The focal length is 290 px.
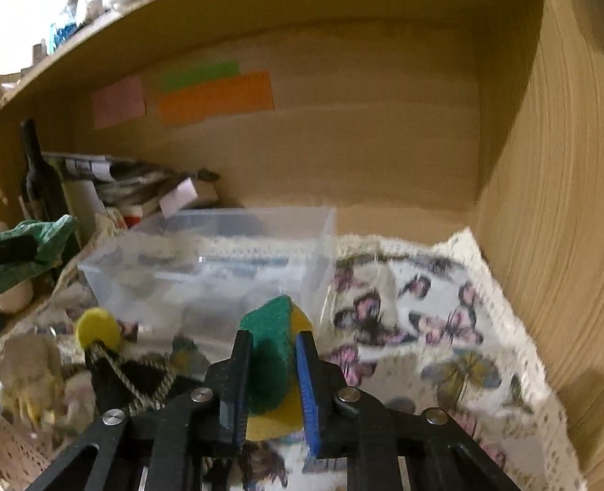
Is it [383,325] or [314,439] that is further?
[383,325]

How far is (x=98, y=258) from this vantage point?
27.2 cm

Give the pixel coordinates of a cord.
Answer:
(117, 366)

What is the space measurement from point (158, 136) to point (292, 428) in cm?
51.7

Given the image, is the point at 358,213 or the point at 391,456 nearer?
the point at 391,456

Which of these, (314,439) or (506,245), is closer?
(314,439)

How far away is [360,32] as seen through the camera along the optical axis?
325 millimetres

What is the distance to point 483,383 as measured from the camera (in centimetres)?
16.6

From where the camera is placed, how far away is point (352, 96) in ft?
1.239

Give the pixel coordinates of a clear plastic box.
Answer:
[213,260]

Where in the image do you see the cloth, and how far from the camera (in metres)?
(441, 334), 0.236 metres

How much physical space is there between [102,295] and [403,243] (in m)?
0.378

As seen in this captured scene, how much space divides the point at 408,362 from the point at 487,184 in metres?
0.302

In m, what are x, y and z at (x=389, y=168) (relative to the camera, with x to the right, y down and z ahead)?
(0.135, -0.120, 0.416)

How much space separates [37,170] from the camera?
0.283 meters

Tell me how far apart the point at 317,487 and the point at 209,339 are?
0.534ft

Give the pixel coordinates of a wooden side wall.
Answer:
(557,194)

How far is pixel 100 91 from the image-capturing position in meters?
0.411

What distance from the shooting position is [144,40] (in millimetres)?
261

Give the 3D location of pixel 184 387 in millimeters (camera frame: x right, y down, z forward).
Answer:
(-76, 93, 160)

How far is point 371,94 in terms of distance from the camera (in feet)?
1.216
